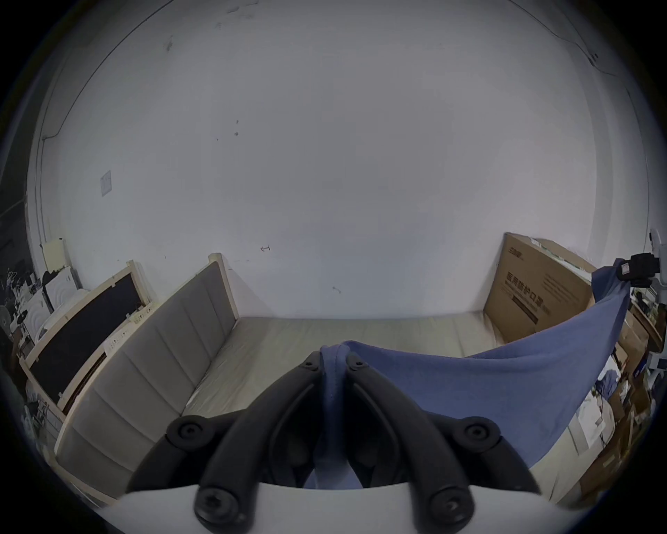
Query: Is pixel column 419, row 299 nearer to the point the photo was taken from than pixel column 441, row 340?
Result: no
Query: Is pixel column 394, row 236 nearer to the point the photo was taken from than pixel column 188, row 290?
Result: no
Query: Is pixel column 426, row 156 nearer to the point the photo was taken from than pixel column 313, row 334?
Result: yes
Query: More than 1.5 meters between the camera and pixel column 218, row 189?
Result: no
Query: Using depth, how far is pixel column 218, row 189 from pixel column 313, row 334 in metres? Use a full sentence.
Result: The vector from pixel column 218, row 189 to pixel column 313, row 334 has a length of 0.825 meters.
